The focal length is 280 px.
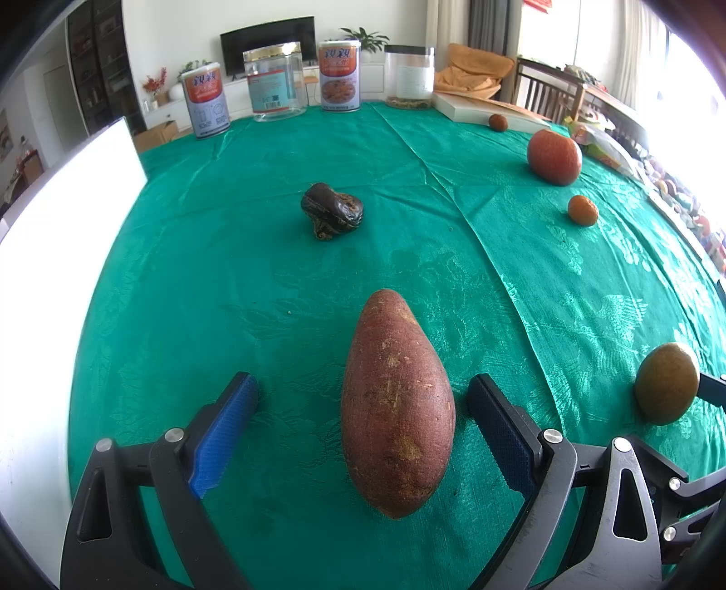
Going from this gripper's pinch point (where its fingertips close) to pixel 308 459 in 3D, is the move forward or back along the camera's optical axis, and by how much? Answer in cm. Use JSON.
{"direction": "back", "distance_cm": 3.4}

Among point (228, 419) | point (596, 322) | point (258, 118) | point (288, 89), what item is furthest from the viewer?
point (258, 118)

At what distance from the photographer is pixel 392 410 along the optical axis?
73 mm

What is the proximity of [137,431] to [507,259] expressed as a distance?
23.6cm

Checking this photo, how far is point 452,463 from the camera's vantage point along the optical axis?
0.09 metres

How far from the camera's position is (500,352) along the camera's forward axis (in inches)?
4.85

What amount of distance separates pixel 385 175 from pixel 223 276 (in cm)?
15.5

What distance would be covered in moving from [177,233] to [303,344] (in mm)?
151

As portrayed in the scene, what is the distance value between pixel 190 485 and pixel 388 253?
0.15 m

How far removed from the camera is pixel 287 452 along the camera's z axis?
9.8cm

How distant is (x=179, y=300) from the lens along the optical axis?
0.476 ft

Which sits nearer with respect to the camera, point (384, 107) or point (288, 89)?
point (288, 89)

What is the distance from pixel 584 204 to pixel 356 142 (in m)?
0.24

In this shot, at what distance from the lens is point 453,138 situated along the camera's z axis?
29.1 centimetres

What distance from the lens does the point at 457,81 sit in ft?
4.70

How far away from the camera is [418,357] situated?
8.5 centimetres

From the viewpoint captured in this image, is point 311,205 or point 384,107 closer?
point 311,205

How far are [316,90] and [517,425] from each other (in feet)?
1.60

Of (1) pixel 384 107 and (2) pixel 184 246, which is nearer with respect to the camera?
(2) pixel 184 246

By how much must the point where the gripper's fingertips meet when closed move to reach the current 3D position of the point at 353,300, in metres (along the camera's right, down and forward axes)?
(-0.003, -0.035, 0.013)

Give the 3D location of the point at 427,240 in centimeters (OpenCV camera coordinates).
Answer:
(4.3, -3.8, 17.1)

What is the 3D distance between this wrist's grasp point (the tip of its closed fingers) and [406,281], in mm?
56

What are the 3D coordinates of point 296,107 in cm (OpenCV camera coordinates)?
(-9.7, -30.0, 35.2)

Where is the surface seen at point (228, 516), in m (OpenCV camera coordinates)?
(-0.053, 0.087, 0.079)

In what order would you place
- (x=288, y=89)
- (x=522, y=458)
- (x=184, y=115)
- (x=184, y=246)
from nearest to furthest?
(x=522, y=458) → (x=184, y=246) → (x=288, y=89) → (x=184, y=115)

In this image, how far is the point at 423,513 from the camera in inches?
3.22

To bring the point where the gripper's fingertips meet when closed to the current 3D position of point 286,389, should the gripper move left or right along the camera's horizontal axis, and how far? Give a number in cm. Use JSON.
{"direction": "left", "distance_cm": 3.1}
